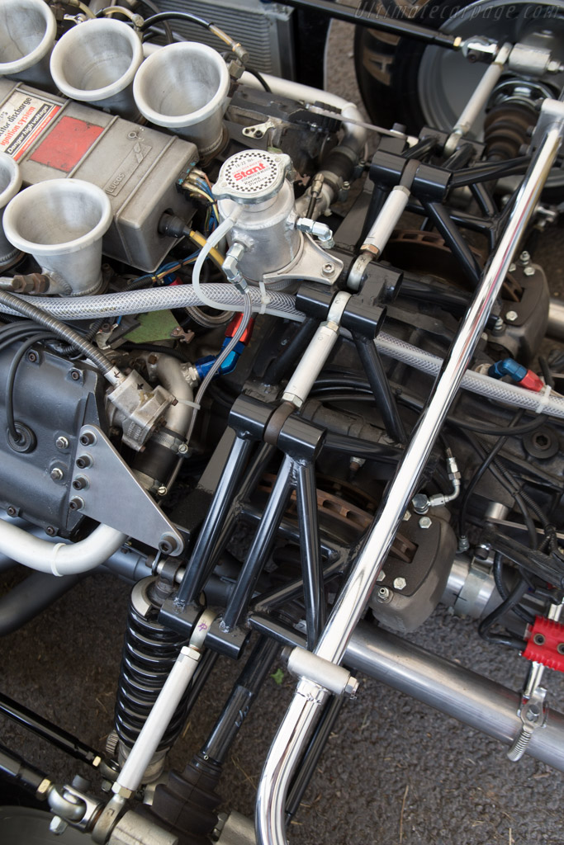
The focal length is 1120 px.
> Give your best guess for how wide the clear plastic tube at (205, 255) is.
0.7 centimeters
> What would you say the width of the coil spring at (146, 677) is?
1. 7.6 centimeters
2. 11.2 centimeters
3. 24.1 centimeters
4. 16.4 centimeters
1
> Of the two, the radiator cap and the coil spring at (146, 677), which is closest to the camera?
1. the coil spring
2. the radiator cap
2
